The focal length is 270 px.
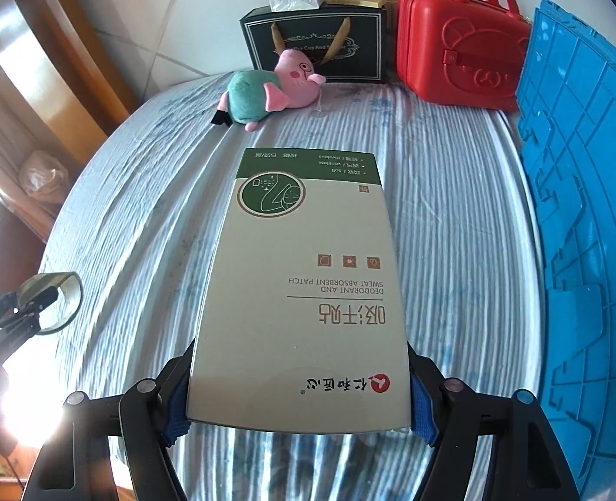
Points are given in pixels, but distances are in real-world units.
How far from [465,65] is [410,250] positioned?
0.356 meters

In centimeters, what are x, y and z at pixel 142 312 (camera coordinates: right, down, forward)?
(-22.9, 8.4, 31.4)

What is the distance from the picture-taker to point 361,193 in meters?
0.118

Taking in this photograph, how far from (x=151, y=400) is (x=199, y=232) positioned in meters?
0.334

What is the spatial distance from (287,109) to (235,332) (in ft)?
1.606

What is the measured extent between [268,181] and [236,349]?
0.250 feet

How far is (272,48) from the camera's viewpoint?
16.97 inches

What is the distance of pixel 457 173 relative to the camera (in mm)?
359

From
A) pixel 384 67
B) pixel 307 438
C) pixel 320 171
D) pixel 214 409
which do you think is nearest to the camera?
pixel 214 409

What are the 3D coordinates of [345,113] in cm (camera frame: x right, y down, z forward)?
(7.0, -25.2, 44.4)

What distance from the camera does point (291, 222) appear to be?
106 millimetres

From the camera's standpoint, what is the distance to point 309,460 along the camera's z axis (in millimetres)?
224

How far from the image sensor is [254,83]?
0.397 metres

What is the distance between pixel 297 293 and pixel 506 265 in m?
0.336

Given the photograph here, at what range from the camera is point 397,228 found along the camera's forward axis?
1.088ft

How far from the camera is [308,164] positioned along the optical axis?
0.129 m

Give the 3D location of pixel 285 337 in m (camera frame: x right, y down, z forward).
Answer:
(-0.007, 0.027, 0.081)

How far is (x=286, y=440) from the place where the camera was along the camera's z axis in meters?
0.237

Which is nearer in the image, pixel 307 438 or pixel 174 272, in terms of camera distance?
pixel 307 438

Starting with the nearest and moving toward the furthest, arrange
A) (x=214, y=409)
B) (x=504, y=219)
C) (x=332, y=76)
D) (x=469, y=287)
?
(x=214, y=409), (x=469, y=287), (x=504, y=219), (x=332, y=76)

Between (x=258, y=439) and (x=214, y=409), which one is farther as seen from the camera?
(x=258, y=439)

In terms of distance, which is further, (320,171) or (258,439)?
(258,439)

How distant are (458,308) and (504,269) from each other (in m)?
0.094
